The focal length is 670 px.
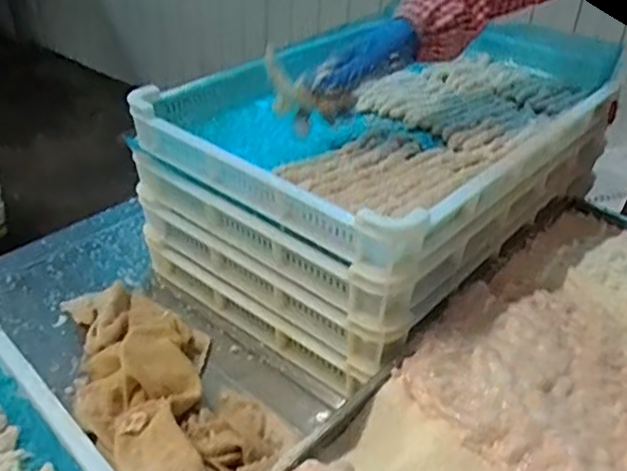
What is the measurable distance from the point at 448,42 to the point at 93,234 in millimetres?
558

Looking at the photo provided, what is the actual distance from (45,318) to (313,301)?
0.352 metres

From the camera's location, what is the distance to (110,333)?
73.5 cm

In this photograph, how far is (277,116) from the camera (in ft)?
2.511

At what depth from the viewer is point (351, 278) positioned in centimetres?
62.6

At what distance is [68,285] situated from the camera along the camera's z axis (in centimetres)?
86.1

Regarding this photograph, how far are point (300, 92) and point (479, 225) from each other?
0.244 m

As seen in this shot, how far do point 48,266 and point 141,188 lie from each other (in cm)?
20.1

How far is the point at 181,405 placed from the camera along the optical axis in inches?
25.61

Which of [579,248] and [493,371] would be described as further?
[579,248]

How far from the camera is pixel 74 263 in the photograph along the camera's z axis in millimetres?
911

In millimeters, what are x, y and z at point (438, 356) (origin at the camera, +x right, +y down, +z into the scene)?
(120, 116, 640)

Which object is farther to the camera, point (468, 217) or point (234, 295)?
point (234, 295)

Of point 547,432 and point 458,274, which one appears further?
point 458,274

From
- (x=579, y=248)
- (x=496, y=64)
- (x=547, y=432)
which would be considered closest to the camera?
(x=547, y=432)

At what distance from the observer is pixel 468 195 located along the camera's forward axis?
2.123 ft

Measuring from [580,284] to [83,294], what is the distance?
601mm

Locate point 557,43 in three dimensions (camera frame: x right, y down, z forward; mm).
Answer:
(374, -295, 1020)

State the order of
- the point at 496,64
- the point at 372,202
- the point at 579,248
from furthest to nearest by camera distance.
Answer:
the point at 496,64, the point at 579,248, the point at 372,202

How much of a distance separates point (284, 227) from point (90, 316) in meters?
0.276

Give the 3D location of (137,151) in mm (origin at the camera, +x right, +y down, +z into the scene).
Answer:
(-207, -99, 787)

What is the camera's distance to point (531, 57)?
103.5cm

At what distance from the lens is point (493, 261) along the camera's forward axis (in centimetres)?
80.1
